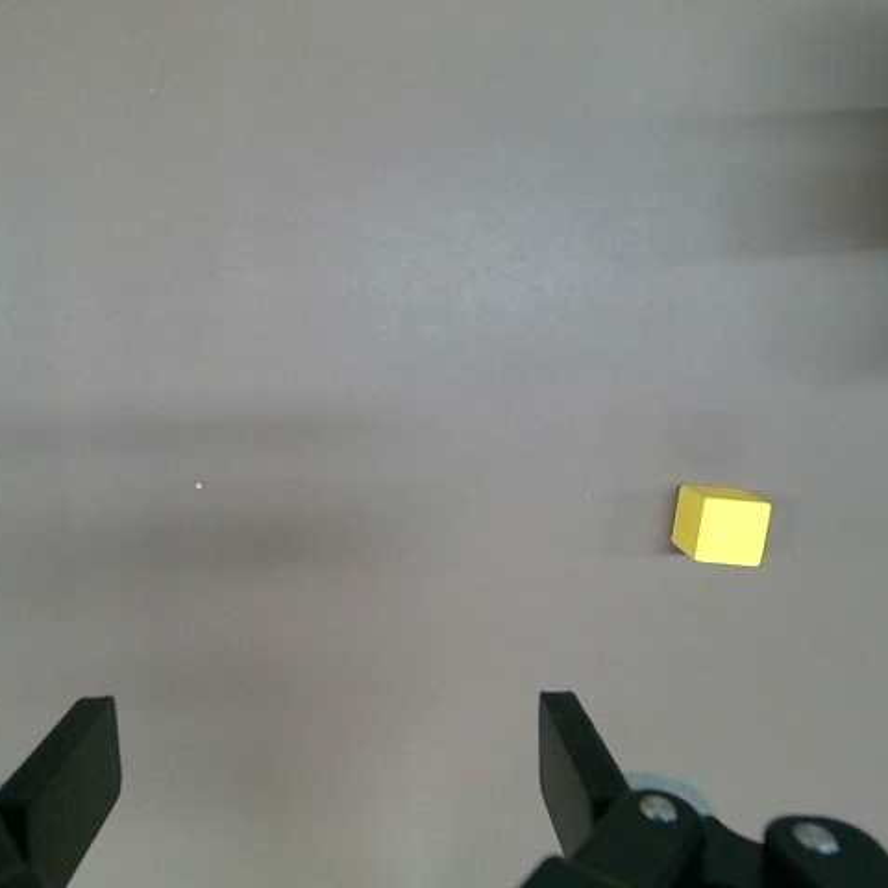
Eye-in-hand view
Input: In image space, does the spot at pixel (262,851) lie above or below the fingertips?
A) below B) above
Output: A) below
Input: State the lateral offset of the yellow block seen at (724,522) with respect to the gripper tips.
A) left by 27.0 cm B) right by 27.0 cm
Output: B) right by 27.0 cm
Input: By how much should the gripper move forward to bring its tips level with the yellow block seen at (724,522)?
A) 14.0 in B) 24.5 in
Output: A) 14.0 in
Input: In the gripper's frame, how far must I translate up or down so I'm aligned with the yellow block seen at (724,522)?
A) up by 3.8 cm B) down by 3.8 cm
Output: B) down by 3.8 cm
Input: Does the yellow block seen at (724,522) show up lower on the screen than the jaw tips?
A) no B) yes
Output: A) no
